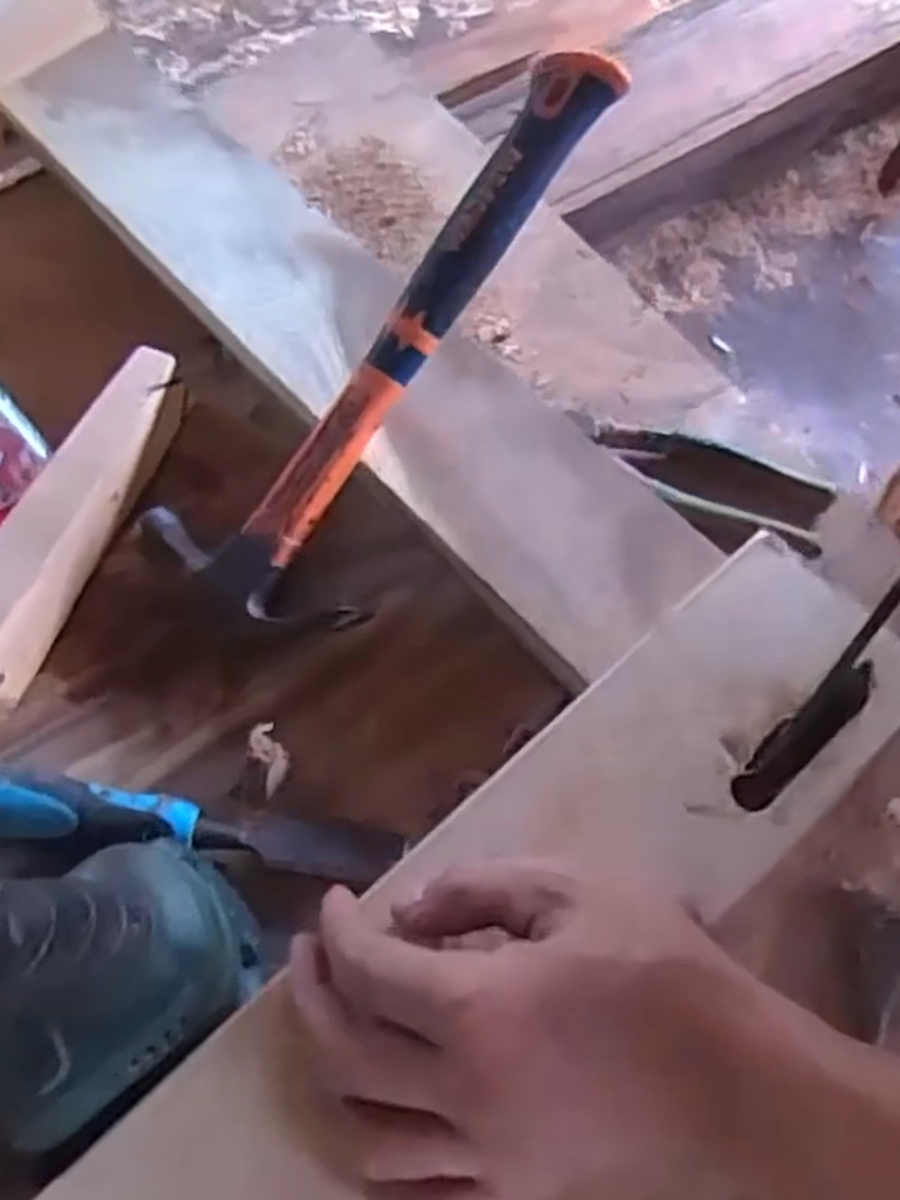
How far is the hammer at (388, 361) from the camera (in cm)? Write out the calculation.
Edge pixels: (626, 72), (189, 574)
Actual size across the line of sight ≈ 32.2 cm
Apparent size = √((626 − 189)² + (574 − 72)²) = 666 px
Focal length ≈ 950 px
Depth = focal length × actual size / apparent size = 950 × 32.2 / 666 = 45.9 cm
